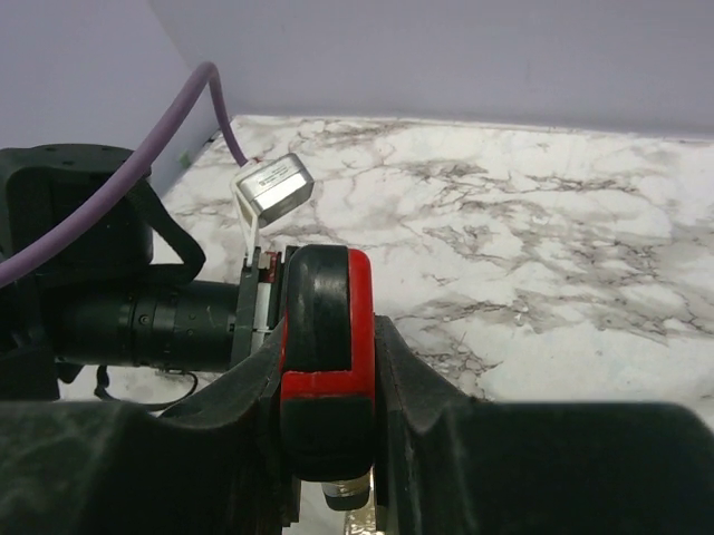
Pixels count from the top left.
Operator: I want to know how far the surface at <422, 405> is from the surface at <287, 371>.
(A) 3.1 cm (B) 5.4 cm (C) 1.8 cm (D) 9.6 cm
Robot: A
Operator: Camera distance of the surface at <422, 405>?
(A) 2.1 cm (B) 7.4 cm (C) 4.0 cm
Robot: B
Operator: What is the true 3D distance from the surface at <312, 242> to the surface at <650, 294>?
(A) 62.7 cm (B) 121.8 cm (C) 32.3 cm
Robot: C
